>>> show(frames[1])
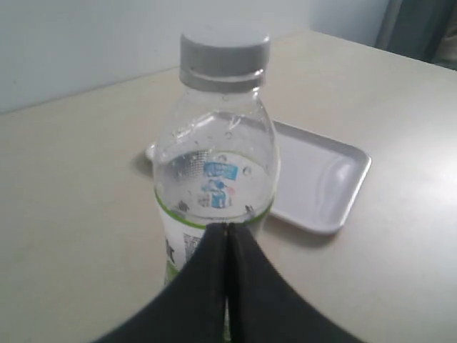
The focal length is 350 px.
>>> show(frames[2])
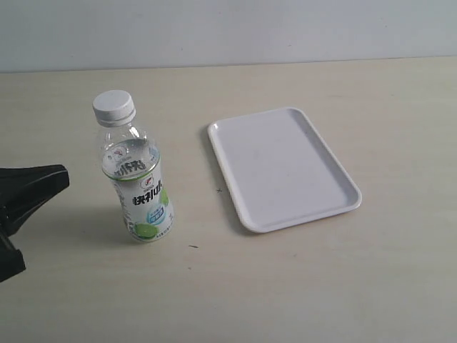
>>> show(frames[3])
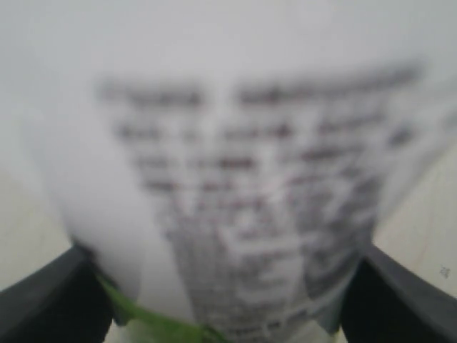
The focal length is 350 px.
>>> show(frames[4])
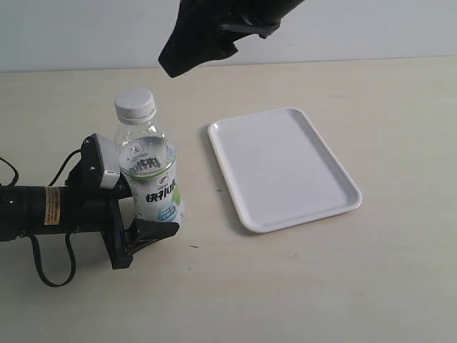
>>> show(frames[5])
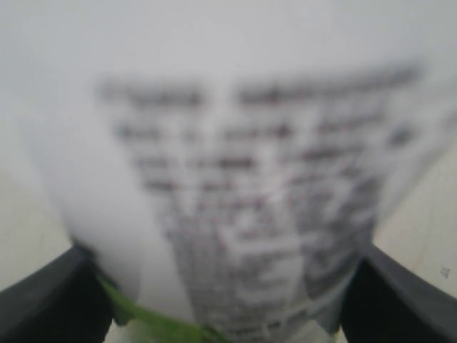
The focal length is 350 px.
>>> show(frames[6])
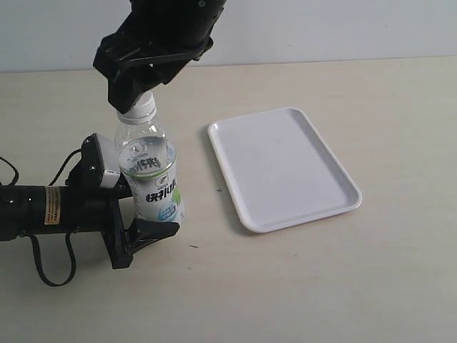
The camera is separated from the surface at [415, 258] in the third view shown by 5.7 in.
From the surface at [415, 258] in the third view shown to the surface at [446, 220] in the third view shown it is 1.0 in.
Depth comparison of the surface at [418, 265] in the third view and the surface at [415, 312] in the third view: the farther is the surface at [418, 265] in the third view.
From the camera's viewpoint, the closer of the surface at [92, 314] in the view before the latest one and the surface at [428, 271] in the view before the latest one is the surface at [92, 314] in the view before the latest one.
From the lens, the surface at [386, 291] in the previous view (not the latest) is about 3.0 in away.
